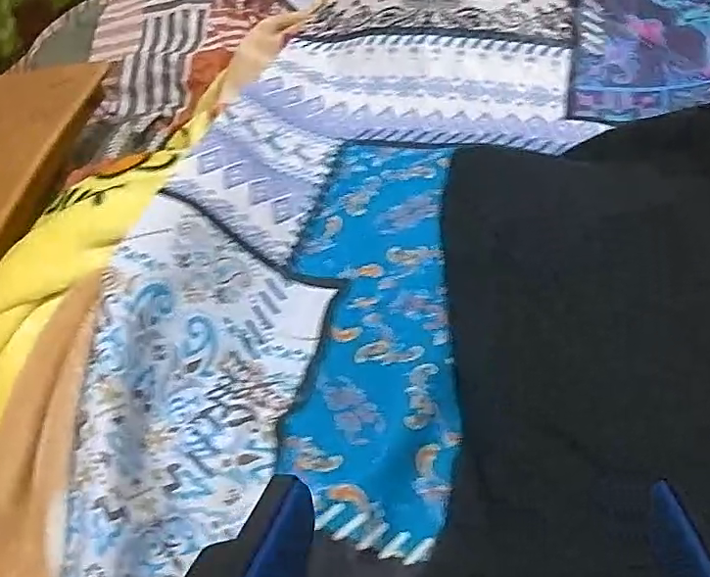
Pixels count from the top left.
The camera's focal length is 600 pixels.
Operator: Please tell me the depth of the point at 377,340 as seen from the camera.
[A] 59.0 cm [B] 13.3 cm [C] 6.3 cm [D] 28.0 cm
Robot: [D]
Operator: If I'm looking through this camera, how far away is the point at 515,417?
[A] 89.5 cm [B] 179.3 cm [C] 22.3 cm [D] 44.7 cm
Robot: [C]
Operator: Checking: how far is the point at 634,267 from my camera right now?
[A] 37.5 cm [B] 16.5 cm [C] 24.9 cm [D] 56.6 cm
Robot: [C]
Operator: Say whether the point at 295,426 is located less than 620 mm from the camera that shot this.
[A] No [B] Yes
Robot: [B]
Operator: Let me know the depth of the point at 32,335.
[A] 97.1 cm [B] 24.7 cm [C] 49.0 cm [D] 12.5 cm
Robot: [B]
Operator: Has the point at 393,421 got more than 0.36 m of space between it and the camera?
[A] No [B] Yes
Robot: [A]
